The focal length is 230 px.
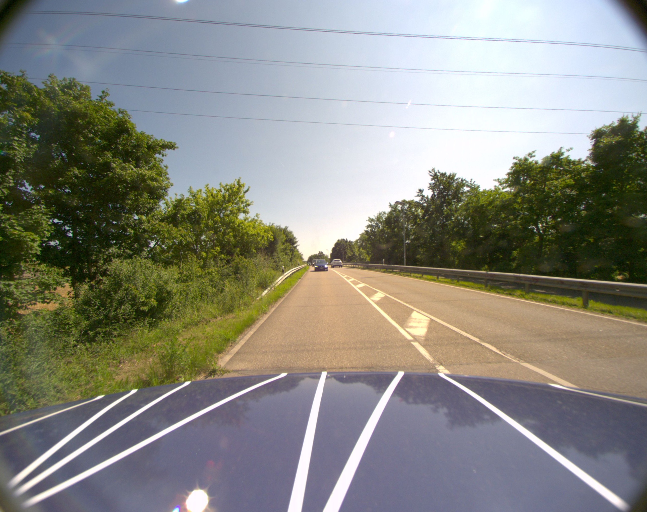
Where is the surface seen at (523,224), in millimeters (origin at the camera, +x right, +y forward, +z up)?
(11005, 12601, 1879)

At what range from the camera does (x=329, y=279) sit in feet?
57.2

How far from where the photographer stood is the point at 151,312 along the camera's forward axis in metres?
4.91

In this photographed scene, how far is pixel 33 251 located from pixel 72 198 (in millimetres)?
1795

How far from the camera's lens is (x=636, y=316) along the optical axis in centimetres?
670

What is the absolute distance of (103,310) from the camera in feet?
16.5

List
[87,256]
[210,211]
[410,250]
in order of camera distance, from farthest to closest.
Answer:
[410,250] → [210,211] → [87,256]

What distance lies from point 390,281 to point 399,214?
18.3m

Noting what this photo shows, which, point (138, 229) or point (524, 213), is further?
point (524, 213)

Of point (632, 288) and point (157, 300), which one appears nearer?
point (157, 300)

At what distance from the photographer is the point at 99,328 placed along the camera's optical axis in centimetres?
462

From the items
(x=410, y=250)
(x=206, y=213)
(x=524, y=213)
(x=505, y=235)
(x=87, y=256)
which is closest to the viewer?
(x=87, y=256)

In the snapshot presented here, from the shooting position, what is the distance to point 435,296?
9.47 meters

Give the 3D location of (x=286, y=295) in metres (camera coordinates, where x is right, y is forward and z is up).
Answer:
(-1.71, 10.17, -1.63)

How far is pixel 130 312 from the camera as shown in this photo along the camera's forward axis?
17.4 ft

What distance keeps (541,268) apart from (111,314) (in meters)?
18.4

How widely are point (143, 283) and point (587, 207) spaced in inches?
750

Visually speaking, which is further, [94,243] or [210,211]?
[210,211]

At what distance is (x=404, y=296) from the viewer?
961 cm

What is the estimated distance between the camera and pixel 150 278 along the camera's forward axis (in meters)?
5.79

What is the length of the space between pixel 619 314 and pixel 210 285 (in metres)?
13.4

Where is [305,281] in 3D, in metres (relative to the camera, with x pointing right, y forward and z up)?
(-1.45, 17.05, -1.70)

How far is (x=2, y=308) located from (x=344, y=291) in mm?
10391
